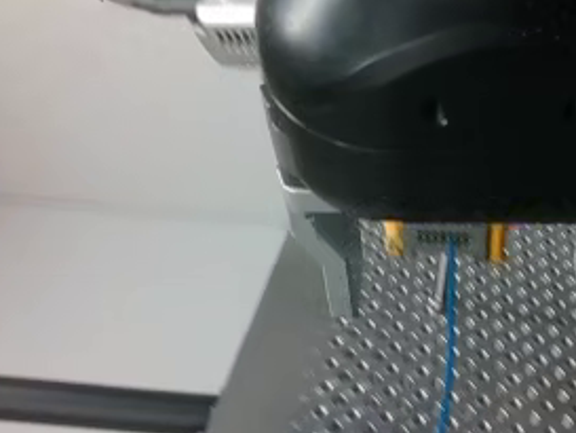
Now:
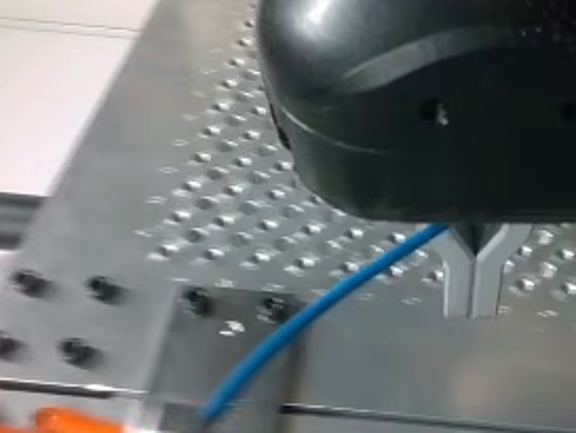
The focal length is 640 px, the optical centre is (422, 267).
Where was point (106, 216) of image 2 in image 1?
[265, 412]
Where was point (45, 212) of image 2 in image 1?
[219, 409]
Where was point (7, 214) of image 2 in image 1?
[173, 407]
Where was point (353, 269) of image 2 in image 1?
out of view
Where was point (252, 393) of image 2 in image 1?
out of view
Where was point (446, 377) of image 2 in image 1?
out of view
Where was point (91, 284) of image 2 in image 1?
out of view
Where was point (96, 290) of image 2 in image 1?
out of view
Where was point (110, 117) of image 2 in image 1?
[257, 330]
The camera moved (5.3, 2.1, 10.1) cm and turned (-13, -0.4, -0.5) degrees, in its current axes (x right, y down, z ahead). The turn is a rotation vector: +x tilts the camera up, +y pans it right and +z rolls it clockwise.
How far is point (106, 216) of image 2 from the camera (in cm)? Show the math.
Same point in image 1: (265, 412)
Lens distortion: small
Without the rotation = (265, 412) rotated by (13, 0.4, 0.5) degrees = (273, 263)
Disparity in x = 273 − 106 = 167 px
Pixels from centre = 273 − 422 = -149 px
Depth = (focal length × move right − pixels from centre × move ahead) / disparity = (640 × 5.3 − (-149) × 10.1) / 167 = (3392 − (-1504.9)) / 167 = 4896.9 / 167 = 29.3 cm
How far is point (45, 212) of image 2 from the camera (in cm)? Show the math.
Same point in image 1: (219, 409)
Lens distortion: small
Without the rotation = (219, 409) rotated by (13, 0.4, 0.5) degrees = (228, 260)
Disparity in x = 228 − 45 = 183 px
Pixels from centre = 228 − 422 = -194 px
Depth = (focal length × move right − pixels from centre × move ahead) / disparity = (640 × 5.3 − (-194) × 10.1) / 183 = (3392 − (-1959.4)) / 183 = 5351.4 / 183 = 29.2 cm
